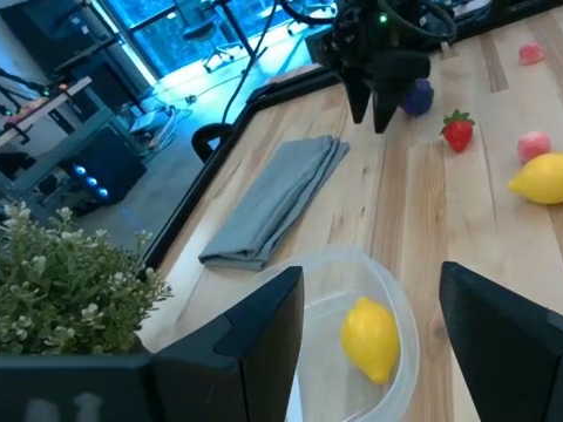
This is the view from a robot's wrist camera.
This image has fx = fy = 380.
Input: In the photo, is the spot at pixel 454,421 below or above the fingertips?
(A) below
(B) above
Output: (A) below
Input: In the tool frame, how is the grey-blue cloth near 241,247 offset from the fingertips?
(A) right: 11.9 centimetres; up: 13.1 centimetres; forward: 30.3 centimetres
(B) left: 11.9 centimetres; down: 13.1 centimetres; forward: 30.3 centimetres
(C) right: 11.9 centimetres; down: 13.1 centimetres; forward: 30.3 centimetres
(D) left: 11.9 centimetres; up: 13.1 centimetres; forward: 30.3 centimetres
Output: (B) left: 11.9 centimetres; down: 13.1 centimetres; forward: 30.3 centimetres
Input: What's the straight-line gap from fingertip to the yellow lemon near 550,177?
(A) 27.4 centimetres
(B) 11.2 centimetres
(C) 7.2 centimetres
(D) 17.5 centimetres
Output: (A) 27.4 centimetres
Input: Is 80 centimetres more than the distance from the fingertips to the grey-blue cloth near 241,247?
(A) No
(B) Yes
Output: (B) Yes
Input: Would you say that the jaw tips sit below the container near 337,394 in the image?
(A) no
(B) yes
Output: (A) no
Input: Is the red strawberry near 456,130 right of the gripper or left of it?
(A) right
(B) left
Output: (A) right
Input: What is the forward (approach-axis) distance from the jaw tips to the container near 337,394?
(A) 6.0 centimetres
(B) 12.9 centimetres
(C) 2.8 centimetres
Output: (B) 12.9 centimetres
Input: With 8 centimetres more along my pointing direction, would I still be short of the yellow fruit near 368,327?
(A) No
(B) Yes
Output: (B) Yes
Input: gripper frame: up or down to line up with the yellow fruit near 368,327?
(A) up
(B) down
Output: (B) down
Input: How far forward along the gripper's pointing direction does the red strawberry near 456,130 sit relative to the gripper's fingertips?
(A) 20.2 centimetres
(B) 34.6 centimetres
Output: (B) 34.6 centimetres
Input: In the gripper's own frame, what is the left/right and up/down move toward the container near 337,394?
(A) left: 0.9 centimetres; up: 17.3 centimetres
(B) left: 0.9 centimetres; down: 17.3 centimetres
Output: (B) left: 0.9 centimetres; down: 17.3 centimetres
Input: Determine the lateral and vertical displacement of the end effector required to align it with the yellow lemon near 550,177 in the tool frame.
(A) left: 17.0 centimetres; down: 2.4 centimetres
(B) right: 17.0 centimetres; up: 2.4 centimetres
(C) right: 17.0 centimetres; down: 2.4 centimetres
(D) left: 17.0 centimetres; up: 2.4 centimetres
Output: (C) right: 17.0 centimetres; down: 2.4 centimetres
